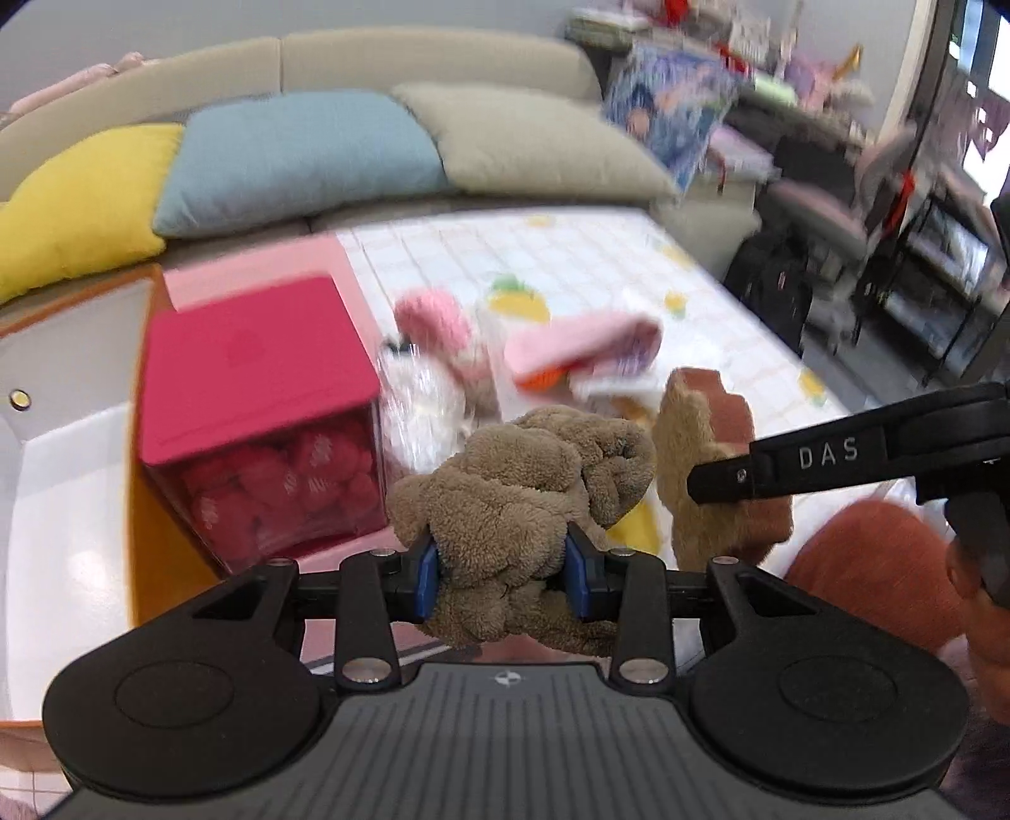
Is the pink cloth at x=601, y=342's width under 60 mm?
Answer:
Yep
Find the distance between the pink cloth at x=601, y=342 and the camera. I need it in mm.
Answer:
About 303 mm
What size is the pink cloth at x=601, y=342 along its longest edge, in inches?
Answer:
About 4.1 in
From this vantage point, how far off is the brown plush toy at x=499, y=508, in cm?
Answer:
About 13.0 cm
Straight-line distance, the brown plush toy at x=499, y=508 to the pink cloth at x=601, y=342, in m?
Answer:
About 0.200 m
